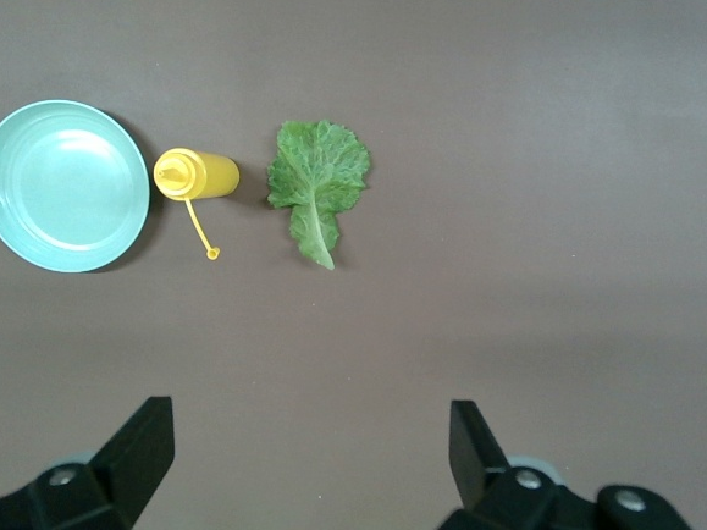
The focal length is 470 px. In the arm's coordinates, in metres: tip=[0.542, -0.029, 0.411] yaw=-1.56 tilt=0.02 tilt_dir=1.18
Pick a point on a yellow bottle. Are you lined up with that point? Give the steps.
Yellow bottle: pixel (188, 175)
Where the gripper would land: (341, 251)
Gap right in the picture ≈ -0.129 m
Gap up in the picture ≈ 0.090 m
Picture right, in the arm's axes = (cos(yaw), sin(yaw)) = (cos(-1.56), sin(-1.56)) = (0.011, -1.000)
Picture up, in the arm's axes = (-sin(yaw), cos(yaw)) = (1.000, 0.011)
Move = gap right × picture right + gap up × picture up = -0.129 × (0.011, -1.000) + 0.090 × (1.000, 0.011) = (0.089, 0.130) m
New position = tip + move = (0.542, -0.029) + (0.089, 0.130) = (0.631, 0.101) m
Length of the move = √(0.089² + 0.130²) = 0.158 m
Lined up (within 0.02 m)? 0.158 ≥ 0.02, so no
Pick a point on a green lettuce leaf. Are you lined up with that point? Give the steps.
Green lettuce leaf: pixel (321, 163)
Where the gripper would land: (341, 251)
Gap right in the picture ≈ -0.021 m
Gap up in the picture ≈ 0.105 m
Picture right, in the arm's axes = (cos(yaw), sin(yaw)) = (cos(-1.56), sin(-1.56)) = (0.011, -1.000)
Picture up, in the arm's axes = (-sin(yaw), cos(yaw)) = (1.000, 0.011)
Move = gap right × picture right + gap up × picture up = -0.021 × (0.011, -1.000) + 0.105 × (1.000, 0.011) = (0.105, 0.022) m
New position = tip + move = (0.542, -0.029) + (0.105, 0.022) = (0.647, -0.007) m
Length of the move = √(0.105² + 0.022²) = 0.107 m
Lined up (within 0.02 m)? 0.107 ≥ 0.02, so no
